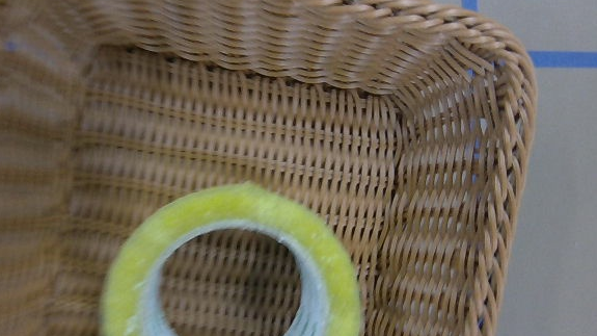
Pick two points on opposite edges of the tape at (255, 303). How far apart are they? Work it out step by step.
True size ≈ 12.6 cm
Opposite edges: (102, 303), (359, 303)
Apparent size = 359 - 102 = 257 px
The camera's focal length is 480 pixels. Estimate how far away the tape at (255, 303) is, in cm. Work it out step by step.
Depth = focal length · true size / apparent size = 480 · 12.6 / 257 = 23.5 cm
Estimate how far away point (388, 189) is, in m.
0.273
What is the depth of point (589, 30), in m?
0.299
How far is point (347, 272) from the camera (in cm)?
24.4
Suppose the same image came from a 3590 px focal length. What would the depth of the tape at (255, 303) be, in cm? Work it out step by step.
Depth = focal length · true size / apparent size = 3590 · 12.6 / 257 = 176.0 cm
